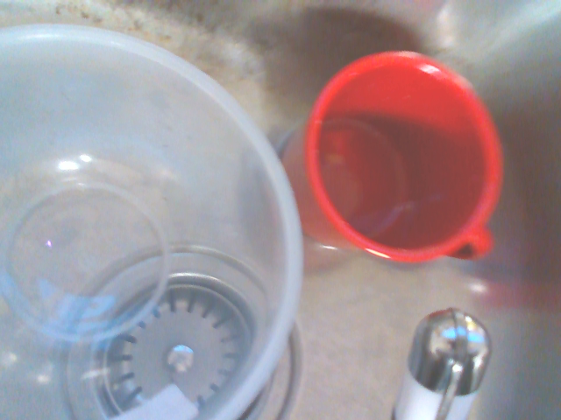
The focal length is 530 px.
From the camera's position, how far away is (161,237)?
9.38 inches

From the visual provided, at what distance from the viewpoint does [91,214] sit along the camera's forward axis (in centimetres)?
23.4

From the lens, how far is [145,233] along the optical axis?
238mm

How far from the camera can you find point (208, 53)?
0.260 meters

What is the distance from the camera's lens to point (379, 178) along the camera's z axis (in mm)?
278

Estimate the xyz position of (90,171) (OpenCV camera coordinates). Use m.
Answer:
(-0.083, -0.015, 0.232)

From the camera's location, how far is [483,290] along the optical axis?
0.280 meters

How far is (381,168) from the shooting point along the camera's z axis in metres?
0.279

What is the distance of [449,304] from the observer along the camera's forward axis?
276 mm

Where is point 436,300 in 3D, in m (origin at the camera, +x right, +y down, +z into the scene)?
(0.079, 0.049, 0.274)

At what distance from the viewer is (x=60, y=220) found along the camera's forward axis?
230mm
